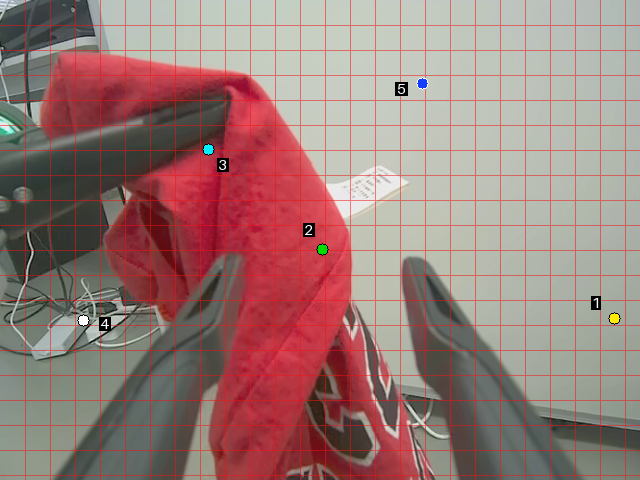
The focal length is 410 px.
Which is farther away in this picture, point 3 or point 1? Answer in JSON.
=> {"value": "point 1"}
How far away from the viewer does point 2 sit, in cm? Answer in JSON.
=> {"value_cm": 12.2}
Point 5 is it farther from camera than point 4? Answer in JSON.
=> {"value": false}
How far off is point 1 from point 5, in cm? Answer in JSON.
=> {"value_cm": 43.1}
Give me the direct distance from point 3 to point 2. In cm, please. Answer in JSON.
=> {"value_cm": 4.6}
